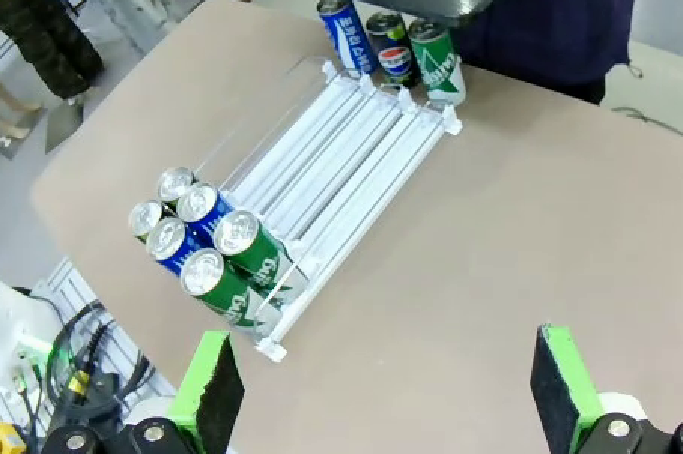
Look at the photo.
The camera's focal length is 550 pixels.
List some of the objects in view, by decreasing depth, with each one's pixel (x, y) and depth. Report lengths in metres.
1. white can rack: [342, 145]; 0.751 m
2. green soda can: [440, 63]; 0.675 m
3. silver can: [172, 184]; 0.627 m
4. silver can: [145, 217]; 0.612 m
5. blue soda can: [200, 206]; 0.572 m
6. blue soda can: [170, 242]; 0.553 m
7. green soda can: [239, 236]; 0.532 m
8. green soda can: [205, 275]; 0.516 m

